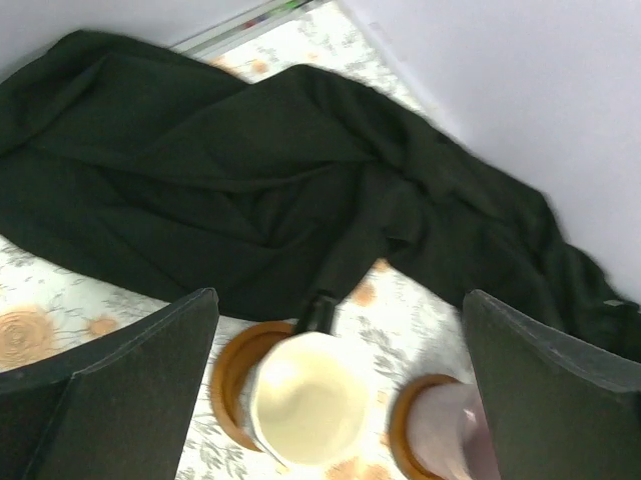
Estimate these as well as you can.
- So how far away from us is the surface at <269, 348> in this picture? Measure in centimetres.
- It's roughly 38.0 cm from the lens.
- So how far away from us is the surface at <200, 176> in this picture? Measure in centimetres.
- It's roughly 37.6 cm from the lens.
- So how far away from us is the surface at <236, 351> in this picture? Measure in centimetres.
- It's roughly 37.1 cm from the lens.
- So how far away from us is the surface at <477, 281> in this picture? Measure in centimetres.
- It's roughly 47.5 cm from the lens.
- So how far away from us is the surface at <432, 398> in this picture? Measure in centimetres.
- It's roughly 39.5 cm from the lens.
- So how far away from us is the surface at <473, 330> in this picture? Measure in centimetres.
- It's roughly 13.8 cm from the lens.
